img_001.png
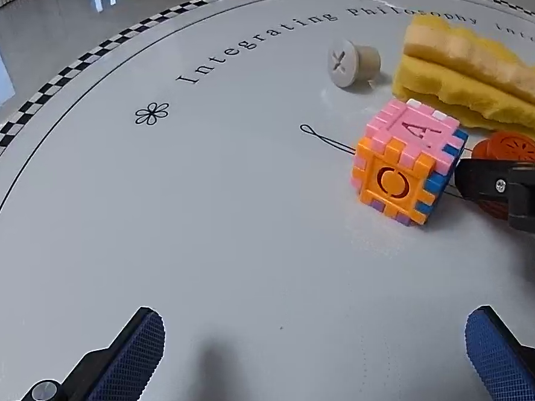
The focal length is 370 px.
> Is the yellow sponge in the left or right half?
right
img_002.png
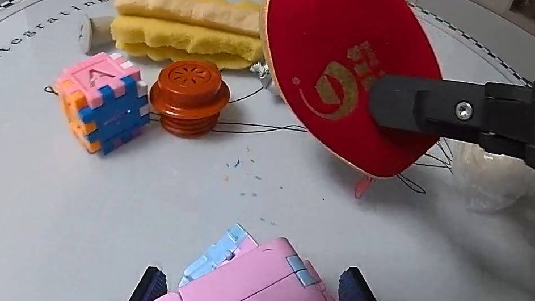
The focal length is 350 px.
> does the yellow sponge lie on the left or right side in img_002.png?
left
